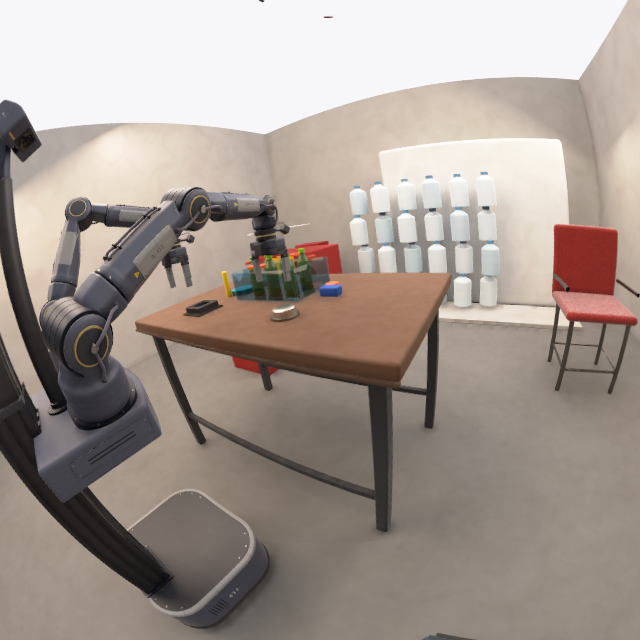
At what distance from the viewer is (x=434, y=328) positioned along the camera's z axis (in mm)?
1222

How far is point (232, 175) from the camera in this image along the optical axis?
155.44 inches

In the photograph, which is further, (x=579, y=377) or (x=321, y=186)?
(x=321, y=186)

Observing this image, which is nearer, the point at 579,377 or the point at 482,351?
the point at 579,377

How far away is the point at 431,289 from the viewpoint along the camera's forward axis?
982 millimetres

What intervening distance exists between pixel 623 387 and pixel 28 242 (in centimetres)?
525.2

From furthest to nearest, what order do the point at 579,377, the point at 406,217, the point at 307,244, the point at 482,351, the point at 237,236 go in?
1. the point at 237,236
2. the point at 307,244
3. the point at 406,217
4. the point at 482,351
5. the point at 579,377

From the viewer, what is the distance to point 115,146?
2.33 metres

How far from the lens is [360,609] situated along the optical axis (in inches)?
23.58

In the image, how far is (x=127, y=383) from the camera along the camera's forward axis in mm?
446

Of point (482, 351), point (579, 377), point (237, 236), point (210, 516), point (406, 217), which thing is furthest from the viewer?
point (237, 236)

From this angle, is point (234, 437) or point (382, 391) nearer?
point (382, 391)

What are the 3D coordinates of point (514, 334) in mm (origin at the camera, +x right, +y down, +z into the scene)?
(1806, 135, 2214)

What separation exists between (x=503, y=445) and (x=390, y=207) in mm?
2906

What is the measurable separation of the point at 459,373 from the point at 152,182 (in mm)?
3914

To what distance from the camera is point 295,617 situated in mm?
589

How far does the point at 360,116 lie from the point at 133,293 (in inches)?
172.02

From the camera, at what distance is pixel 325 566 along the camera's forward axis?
0.79m

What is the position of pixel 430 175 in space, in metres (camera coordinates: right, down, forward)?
(1.160, -1.517, 2.567)

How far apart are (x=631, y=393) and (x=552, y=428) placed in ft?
2.76

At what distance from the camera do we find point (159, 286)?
3170 millimetres

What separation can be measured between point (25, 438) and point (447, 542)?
1.34m

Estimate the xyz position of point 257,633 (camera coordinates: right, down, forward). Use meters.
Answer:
(-0.213, 1.067, 0.522)
